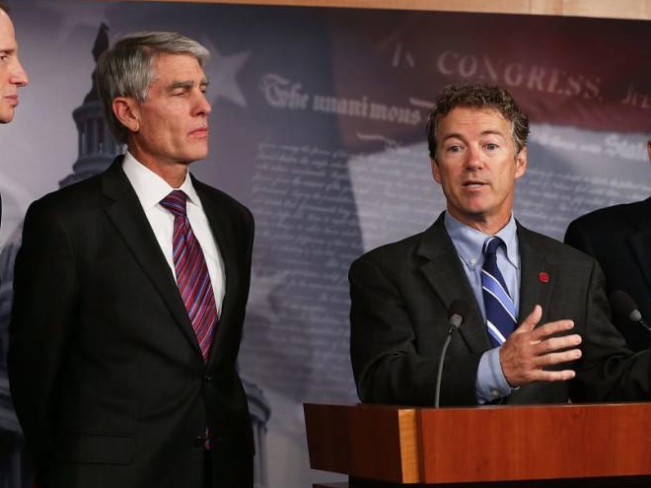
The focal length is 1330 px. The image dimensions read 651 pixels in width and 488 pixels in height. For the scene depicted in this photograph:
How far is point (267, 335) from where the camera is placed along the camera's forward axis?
16.3 feet

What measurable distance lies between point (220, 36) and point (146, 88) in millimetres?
1274

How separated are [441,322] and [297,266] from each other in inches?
67.2

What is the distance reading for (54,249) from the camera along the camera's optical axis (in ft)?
11.4

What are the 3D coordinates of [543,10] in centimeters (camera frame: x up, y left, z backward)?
(96, -89, -547)

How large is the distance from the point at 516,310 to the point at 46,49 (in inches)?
88.3

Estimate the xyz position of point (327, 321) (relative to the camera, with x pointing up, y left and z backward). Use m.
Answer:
(-0.29, -0.01, -5.04)

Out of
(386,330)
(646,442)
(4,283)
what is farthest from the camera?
(4,283)

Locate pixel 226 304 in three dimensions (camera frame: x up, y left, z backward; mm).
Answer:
(-160, 264, -3553)

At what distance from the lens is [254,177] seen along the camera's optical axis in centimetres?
499

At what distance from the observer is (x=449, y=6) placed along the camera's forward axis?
5.30m

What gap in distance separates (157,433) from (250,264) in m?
0.57

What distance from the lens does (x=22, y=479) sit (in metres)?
4.72

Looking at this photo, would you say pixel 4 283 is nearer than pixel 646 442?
No

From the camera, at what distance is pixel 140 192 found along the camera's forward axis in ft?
12.0

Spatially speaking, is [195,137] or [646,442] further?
[195,137]

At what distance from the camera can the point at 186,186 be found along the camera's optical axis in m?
3.72

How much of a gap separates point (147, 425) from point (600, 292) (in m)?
1.25

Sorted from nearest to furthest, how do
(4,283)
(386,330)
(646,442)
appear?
(646,442)
(386,330)
(4,283)

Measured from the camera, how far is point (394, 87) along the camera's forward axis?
5.17 m

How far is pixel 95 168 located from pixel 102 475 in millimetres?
1707

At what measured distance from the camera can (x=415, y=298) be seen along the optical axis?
3.38m

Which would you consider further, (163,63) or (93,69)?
(93,69)
